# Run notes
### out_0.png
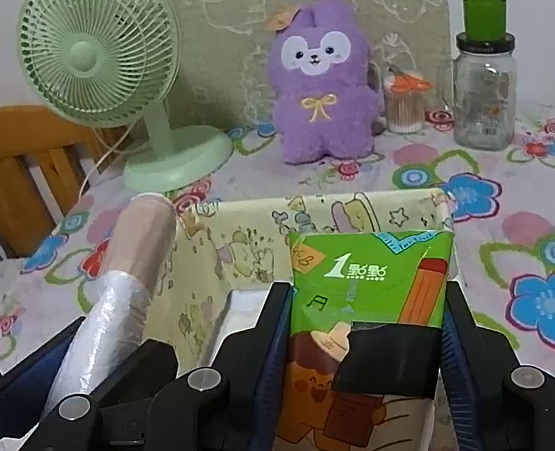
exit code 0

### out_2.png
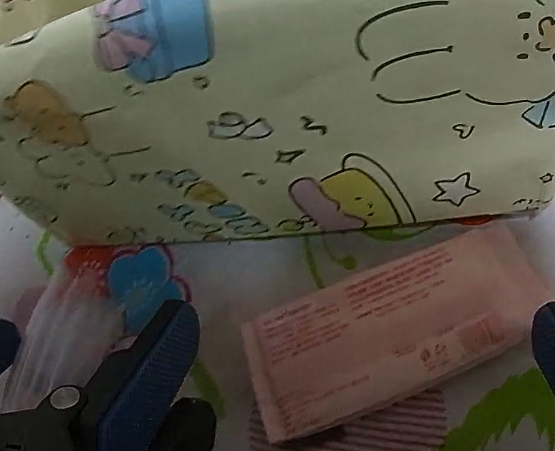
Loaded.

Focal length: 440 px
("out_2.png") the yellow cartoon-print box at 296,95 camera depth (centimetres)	9.2
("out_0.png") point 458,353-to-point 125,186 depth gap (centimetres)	53.8
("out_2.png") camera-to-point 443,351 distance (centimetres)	11.0
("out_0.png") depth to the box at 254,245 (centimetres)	34.1
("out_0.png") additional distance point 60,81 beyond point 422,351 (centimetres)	36.1
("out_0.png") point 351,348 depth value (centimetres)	10.1
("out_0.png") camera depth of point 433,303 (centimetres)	10.0
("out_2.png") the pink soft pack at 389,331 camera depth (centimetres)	11.6
